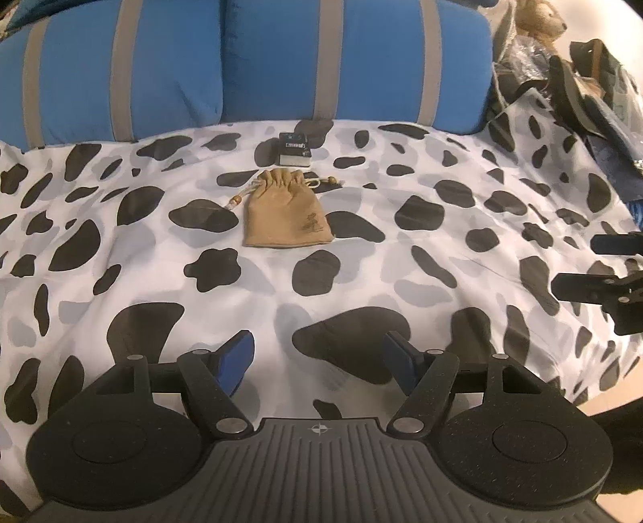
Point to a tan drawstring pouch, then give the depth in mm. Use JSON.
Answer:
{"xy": [286, 211], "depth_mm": 357}

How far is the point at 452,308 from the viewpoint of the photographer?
0.28 m

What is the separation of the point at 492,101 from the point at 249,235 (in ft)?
2.11

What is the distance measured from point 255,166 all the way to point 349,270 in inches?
9.18

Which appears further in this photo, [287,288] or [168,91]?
[168,91]

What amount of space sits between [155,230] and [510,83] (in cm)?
78.1

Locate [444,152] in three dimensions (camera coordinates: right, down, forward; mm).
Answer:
(227, -210, 481)

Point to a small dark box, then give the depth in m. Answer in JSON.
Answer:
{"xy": [295, 150], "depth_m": 0.433}

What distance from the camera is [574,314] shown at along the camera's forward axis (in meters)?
0.30

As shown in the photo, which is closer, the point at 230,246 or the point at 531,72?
the point at 230,246

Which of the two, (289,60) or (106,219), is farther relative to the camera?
(289,60)

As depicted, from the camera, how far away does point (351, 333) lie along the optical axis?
10.22 inches

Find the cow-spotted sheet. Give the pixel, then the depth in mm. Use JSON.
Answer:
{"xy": [362, 282], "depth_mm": 301}

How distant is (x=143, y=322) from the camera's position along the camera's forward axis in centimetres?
23.4

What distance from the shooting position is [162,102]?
0.42 metres

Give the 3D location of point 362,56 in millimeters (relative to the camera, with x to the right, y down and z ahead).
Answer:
(81, -398, 454)

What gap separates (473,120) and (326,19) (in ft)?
1.32

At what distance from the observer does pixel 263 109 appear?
1.637 feet

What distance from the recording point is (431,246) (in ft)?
1.12

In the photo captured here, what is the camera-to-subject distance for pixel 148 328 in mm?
231
